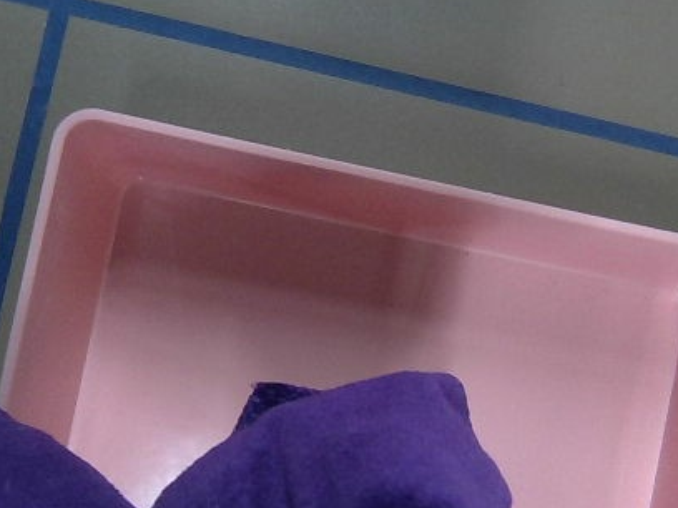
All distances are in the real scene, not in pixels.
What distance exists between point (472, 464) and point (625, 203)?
284 millimetres

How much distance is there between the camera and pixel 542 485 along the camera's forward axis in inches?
15.74

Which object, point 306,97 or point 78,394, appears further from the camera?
point 306,97

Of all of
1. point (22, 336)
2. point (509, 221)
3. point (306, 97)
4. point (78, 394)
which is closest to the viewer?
point (22, 336)

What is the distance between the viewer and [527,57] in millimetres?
418

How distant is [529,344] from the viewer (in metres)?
0.403

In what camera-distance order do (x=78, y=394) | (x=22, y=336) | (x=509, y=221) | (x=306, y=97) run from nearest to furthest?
(x=22, y=336) → (x=509, y=221) → (x=78, y=394) → (x=306, y=97)

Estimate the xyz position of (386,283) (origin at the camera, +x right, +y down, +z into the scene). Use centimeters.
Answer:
(2.4, 1.5, 39.8)

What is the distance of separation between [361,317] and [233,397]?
0.077 m

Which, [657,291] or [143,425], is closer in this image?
[143,425]

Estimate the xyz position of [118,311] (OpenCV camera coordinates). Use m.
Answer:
(-0.111, 0.029, 0.383)

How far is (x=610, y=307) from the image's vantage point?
408 mm

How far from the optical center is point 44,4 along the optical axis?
15.35 inches

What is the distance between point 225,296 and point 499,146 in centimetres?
16.5

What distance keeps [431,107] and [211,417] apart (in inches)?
7.80

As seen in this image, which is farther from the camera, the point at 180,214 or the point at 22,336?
the point at 180,214

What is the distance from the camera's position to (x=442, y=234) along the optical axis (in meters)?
0.387

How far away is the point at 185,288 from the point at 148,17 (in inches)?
5.52

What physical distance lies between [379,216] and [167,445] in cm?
15.7

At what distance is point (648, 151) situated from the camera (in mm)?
423

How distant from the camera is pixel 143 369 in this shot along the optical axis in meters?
0.383

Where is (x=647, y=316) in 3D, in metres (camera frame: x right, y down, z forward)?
(0.162, 0.033, 0.410)

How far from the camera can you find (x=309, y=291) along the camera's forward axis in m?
0.395
